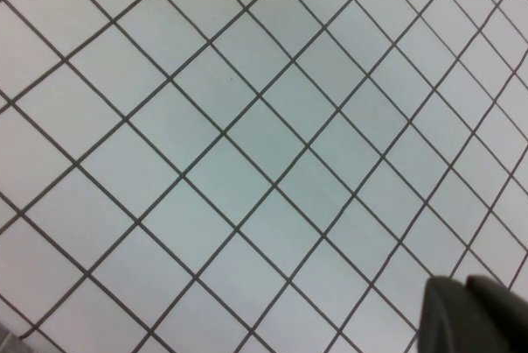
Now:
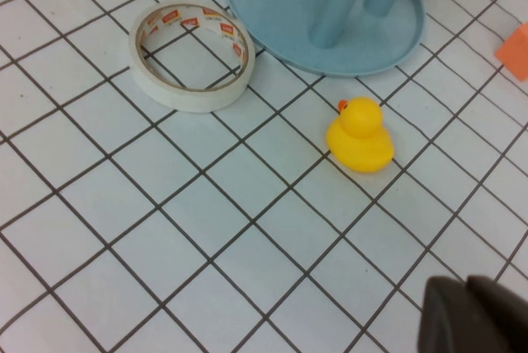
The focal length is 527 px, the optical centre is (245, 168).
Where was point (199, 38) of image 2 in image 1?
out of view
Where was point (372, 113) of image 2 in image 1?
out of view
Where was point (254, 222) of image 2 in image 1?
[115, 22]
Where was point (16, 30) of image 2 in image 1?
out of view
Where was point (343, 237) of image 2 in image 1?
[210, 44]
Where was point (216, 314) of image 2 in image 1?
[71, 115]
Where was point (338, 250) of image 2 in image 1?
[204, 56]
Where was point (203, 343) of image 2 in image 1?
[57, 142]
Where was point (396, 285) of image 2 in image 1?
[259, 93]
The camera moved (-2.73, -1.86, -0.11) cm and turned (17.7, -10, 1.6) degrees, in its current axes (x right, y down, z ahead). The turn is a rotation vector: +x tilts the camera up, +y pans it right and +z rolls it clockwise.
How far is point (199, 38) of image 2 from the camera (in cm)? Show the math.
Same point in image 1: out of view, so can't triangulate
Estimated depth ≈ 40.6 cm
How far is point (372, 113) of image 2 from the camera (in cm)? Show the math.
Same point in image 1: out of view, so can't triangulate
Estimated depth ≈ 35.7 cm
